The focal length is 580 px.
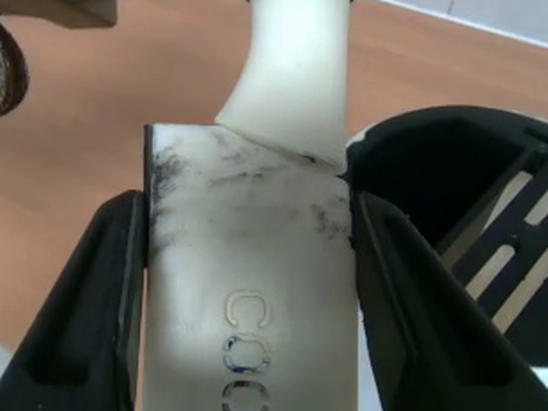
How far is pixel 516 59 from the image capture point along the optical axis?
0.683m

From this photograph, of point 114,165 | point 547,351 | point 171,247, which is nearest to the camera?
point 171,247

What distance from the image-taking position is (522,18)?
67.1 centimetres

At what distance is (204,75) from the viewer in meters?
0.686

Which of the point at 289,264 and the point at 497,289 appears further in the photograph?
the point at 497,289

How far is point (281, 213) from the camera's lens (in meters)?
0.130

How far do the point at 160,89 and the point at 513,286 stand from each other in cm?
50.2

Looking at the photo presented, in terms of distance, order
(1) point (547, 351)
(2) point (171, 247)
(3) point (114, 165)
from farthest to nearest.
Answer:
(3) point (114, 165) → (1) point (547, 351) → (2) point (171, 247)

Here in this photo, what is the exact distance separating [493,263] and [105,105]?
49.3cm

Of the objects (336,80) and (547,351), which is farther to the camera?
(547,351)

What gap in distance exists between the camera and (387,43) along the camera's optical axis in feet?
2.357

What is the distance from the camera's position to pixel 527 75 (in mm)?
672

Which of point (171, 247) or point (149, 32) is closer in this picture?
point (171, 247)

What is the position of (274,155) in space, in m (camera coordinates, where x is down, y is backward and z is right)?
(-0.011, -0.133, 0.000)

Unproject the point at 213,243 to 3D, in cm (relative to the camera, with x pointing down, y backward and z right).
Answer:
(0.8, -12.6, -1.4)

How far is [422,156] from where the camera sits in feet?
0.978

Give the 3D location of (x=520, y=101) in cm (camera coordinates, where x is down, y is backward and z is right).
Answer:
(-11.0, -65.7, 26.0)

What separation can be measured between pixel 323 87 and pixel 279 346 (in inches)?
2.35

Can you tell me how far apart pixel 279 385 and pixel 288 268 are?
0.081ft

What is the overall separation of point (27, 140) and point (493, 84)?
51.0cm

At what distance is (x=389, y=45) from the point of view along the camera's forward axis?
717 mm

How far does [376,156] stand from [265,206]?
0.550ft

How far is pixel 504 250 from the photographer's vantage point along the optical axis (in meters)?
0.262
